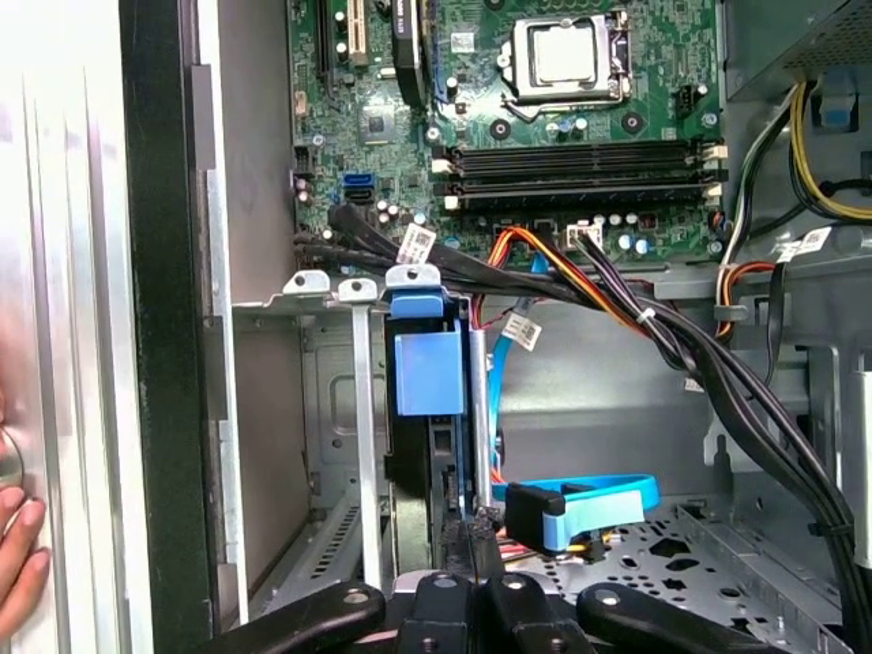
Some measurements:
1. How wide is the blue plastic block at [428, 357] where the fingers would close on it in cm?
2.1
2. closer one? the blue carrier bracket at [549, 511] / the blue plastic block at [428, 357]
blue carrier bracket
